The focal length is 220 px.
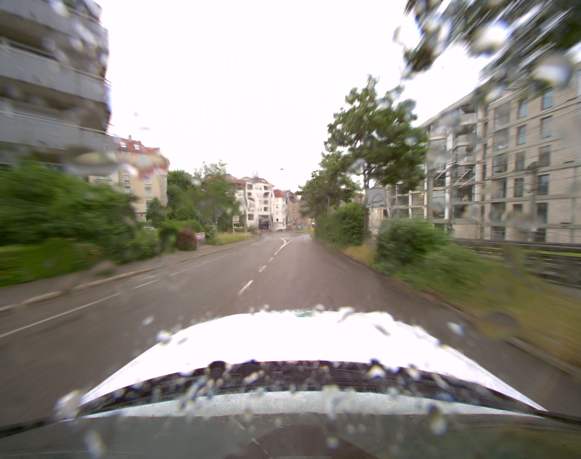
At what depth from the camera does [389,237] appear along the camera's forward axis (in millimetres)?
7143

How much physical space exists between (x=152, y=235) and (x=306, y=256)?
1059cm

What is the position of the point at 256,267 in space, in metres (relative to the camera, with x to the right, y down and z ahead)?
(-1.66, 1.67, 9.37)

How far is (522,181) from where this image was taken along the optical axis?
81.9 ft

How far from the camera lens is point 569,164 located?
20.5m

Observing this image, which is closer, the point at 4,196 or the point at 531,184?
the point at 4,196

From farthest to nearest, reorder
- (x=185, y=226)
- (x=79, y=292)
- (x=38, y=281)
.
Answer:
(x=185, y=226) > (x=38, y=281) > (x=79, y=292)

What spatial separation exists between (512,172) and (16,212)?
38.6m

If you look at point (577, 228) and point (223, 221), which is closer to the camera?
point (577, 228)

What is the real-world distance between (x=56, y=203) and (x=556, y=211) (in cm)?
3722

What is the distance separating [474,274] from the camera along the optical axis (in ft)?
14.0

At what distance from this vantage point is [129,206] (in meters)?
11.1

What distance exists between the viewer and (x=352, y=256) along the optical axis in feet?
38.5

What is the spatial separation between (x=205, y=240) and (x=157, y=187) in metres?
46.0

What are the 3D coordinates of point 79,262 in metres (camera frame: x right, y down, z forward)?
(-7.91, 1.25, 8.00)

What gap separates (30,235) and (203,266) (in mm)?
5364

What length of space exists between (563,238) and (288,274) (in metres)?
29.5

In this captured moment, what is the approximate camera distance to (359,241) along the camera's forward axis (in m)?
14.4

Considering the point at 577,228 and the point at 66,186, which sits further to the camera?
the point at 577,228

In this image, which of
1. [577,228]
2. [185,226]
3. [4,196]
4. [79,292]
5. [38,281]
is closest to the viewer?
[79,292]

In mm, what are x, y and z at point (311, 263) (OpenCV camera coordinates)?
(799, 1655, 10445)

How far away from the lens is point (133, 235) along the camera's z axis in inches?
433

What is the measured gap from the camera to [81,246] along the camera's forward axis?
839 cm
